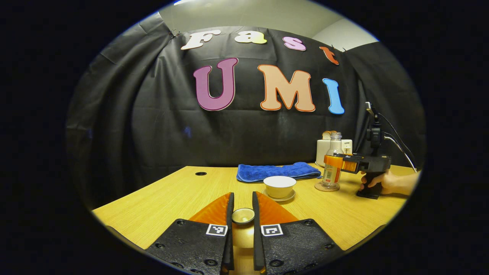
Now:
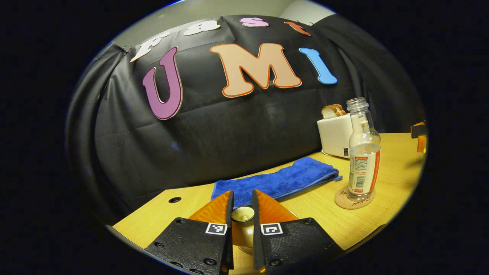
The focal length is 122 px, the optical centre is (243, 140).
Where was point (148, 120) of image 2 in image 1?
[191, 106]
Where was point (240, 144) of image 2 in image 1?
[260, 143]
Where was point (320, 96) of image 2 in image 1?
[325, 122]
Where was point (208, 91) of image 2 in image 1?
[249, 99]
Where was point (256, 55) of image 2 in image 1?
[289, 81]
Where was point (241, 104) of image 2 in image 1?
[269, 115]
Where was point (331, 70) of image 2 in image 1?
[342, 101]
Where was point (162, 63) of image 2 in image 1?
[220, 67]
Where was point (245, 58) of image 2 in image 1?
[281, 82]
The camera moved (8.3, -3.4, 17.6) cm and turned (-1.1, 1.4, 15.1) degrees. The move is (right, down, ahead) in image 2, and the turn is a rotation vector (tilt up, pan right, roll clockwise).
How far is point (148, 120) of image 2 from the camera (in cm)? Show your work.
In image 1: (191, 106)
Lens distortion: too large to triangulate
Depth by eye ≈ 40.9 cm
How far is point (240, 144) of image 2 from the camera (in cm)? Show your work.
In image 1: (260, 143)
Lens distortion: small
Corrected for the turn = (260, 143) rotated by (1.1, -1.4, -15.1) degrees = (257, 137)
Parallax in x = 257 - 240 = 17 px
Pixels from centre = 257 - 243 = 14 px
Depth = (focal length * move right - pixels from centre * move ahead) / parallax = (122 * 8.3 - 14 * 17.6) / 17 = (1012.6 - 246.4) / 17 = 766.2 / 17 = 45.1 cm
